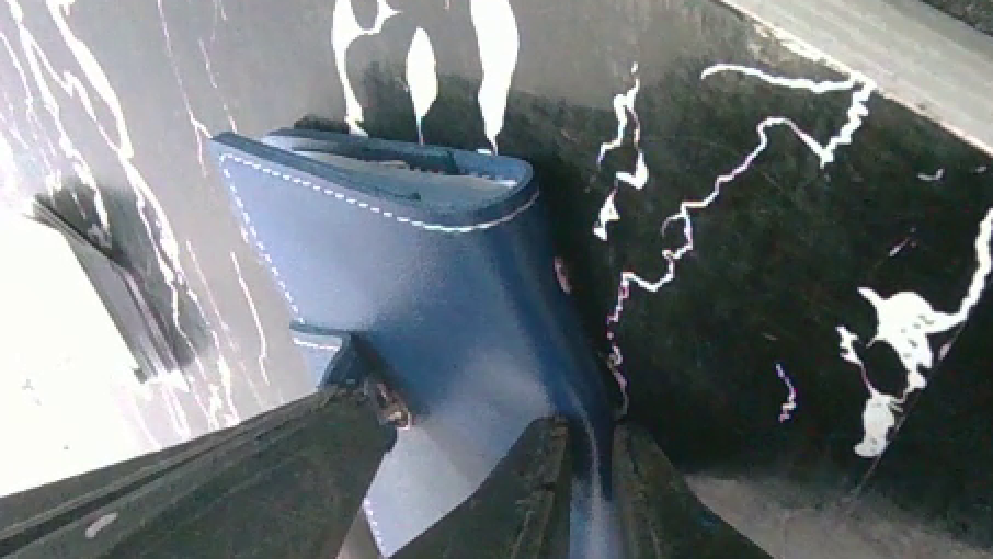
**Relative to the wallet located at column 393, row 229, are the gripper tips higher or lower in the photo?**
lower

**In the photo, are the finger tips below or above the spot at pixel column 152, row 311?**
below

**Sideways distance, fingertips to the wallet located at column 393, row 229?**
2.7 cm left

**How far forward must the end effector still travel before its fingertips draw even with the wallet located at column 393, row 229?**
1.4 cm

